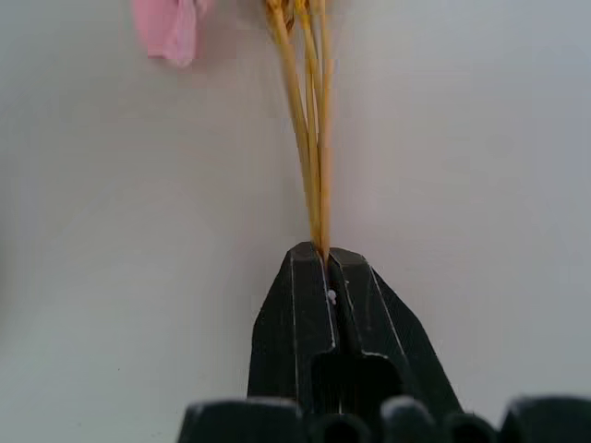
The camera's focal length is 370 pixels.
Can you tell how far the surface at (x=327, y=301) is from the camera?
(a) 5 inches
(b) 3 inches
b

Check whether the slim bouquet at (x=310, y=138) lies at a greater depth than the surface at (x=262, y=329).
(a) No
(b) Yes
b

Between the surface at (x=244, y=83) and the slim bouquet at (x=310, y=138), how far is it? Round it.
2 inches

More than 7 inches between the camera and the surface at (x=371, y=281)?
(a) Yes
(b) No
b

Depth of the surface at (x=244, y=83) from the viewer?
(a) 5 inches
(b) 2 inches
a

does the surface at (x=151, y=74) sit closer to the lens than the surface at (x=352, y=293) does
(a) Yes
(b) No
b

